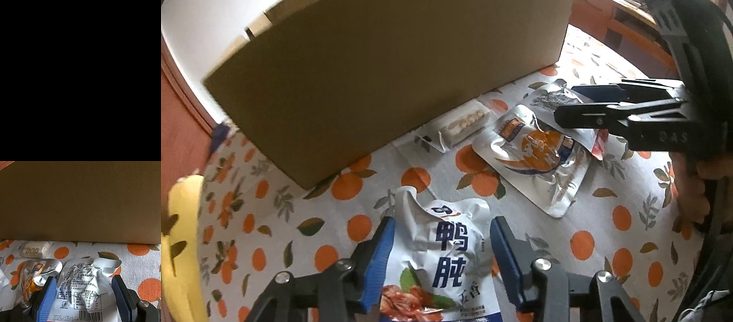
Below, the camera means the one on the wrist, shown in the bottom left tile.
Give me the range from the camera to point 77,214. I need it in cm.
13.3 cm

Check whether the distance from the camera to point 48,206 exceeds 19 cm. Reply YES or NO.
NO

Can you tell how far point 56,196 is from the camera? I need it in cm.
12.2 cm

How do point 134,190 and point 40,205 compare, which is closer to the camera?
point 134,190

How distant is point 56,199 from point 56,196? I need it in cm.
0.3 cm

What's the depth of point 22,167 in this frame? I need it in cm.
10.1 cm

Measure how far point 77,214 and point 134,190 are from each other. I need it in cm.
6.2 cm

